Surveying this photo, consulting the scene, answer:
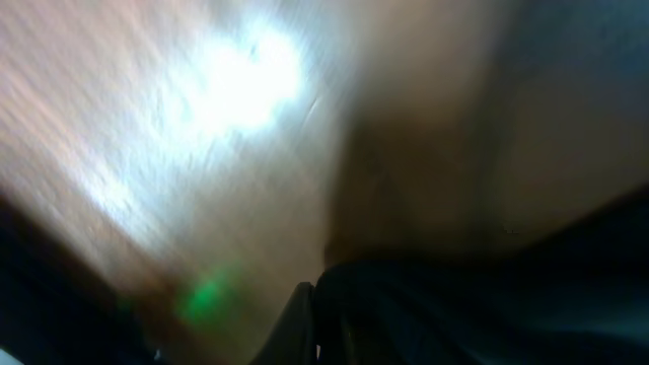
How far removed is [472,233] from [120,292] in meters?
0.126

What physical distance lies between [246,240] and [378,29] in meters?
0.069

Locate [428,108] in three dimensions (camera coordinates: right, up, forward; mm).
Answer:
(23, 17, 74)

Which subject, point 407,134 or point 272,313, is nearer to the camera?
point 407,134

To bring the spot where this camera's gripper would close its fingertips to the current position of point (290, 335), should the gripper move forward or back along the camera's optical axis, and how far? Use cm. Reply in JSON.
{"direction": "back", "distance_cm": 3.2}

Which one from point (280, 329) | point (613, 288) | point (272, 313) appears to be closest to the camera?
point (280, 329)

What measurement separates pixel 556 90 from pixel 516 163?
1.8 cm

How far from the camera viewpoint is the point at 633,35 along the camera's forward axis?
0.062 m

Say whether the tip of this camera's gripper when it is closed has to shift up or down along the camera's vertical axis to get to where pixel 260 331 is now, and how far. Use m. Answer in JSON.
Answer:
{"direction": "down", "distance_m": 0.022}

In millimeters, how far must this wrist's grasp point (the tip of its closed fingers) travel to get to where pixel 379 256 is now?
21

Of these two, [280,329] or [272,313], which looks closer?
[280,329]

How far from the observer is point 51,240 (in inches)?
4.51

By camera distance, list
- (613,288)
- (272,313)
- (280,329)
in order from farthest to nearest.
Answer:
(272,313)
(613,288)
(280,329)

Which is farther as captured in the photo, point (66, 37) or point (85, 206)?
point (85, 206)

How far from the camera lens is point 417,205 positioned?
0.088m

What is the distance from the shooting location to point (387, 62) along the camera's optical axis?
70mm

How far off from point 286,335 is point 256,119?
4.9cm

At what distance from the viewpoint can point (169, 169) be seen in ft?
0.303

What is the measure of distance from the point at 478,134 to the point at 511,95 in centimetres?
1.0

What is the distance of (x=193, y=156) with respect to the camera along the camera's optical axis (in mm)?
89

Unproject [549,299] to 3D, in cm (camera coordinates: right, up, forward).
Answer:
(6.7, -3.5, 9.8)

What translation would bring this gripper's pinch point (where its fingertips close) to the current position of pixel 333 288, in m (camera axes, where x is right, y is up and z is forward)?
(0.003, 0.005, -0.005)

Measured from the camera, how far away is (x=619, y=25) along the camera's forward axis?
0.202 feet

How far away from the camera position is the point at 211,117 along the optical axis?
0.271 feet

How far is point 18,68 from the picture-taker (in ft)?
0.274

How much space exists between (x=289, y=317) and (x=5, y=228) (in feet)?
0.377

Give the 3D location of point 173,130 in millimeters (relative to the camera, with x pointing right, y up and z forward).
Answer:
(-40, 14, 86)
